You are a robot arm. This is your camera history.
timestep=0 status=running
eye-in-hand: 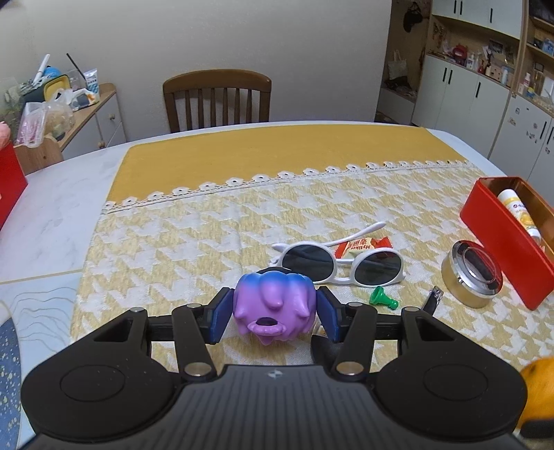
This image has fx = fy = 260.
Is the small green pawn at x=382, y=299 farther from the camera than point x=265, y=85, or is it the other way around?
point x=265, y=85
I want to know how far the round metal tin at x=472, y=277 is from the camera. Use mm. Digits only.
196
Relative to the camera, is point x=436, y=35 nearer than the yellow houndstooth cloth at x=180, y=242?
No
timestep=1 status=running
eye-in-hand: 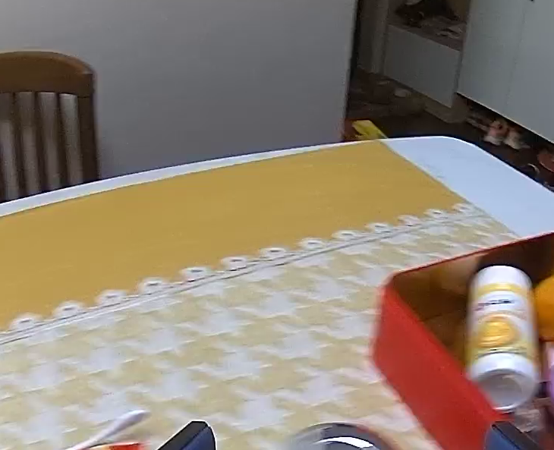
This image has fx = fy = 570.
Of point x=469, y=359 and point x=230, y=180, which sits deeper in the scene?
point x=230, y=180
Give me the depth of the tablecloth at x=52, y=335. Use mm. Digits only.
387
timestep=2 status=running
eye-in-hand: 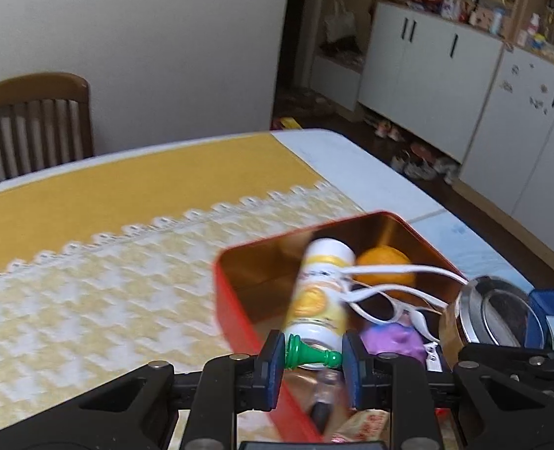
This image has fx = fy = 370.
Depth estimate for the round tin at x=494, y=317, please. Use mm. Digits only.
166
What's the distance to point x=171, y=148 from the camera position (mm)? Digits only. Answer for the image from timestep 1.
1329
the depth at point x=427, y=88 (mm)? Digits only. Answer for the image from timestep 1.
2913
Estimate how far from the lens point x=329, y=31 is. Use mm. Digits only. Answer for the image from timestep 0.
897
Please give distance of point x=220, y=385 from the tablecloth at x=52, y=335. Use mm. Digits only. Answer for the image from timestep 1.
134
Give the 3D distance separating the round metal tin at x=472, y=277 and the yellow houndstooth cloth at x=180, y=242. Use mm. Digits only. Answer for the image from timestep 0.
296
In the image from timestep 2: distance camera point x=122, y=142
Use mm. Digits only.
1147
